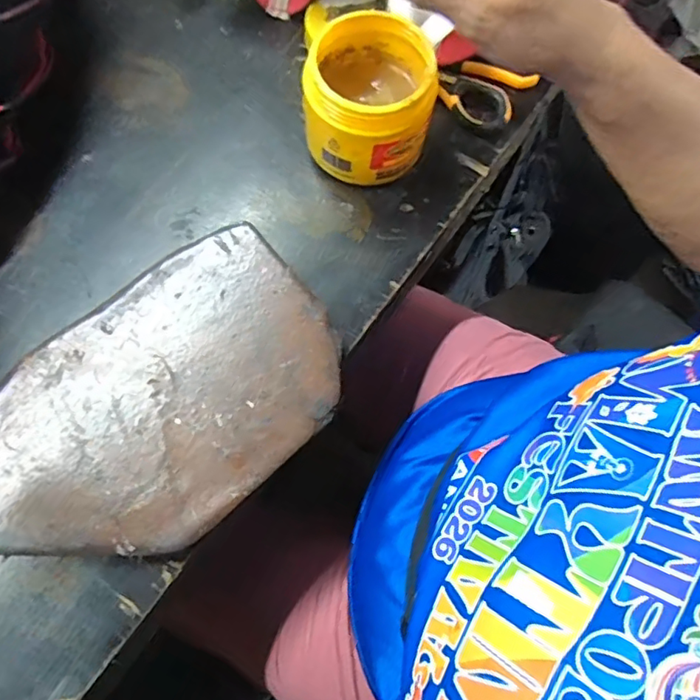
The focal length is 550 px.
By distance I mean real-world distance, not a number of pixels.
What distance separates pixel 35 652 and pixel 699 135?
50.7cm

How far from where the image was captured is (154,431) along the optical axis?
0.369 m

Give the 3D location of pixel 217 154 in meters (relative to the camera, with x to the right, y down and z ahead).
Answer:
(-0.111, -0.162, 0.462)

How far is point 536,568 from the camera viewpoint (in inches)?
9.47

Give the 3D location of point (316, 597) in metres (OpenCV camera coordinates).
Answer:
(-0.030, 0.218, 0.476)

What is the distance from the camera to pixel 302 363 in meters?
0.388

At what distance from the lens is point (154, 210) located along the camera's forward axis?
44.3 centimetres

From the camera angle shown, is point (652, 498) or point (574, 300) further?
point (574, 300)

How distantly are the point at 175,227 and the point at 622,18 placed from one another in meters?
0.325

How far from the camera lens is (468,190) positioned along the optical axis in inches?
18.17

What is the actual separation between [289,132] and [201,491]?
0.298 m

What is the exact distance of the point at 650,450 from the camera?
0.230 metres

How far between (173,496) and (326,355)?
139 millimetres

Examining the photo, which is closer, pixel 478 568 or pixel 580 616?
pixel 580 616

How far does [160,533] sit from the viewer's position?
346 mm

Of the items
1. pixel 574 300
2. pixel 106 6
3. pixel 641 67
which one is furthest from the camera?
pixel 574 300

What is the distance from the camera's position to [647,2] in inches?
50.63

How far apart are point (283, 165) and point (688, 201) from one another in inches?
11.51

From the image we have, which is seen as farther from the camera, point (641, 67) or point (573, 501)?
point (641, 67)

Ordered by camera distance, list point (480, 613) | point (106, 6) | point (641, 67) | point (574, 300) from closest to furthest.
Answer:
1. point (480, 613)
2. point (641, 67)
3. point (106, 6)
4. point (574, 300)

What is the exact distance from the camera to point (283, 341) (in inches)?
15.47

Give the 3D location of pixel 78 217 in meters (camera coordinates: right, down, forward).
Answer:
(-0.214, -0.104, 0.435)

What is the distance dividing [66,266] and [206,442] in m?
0.182
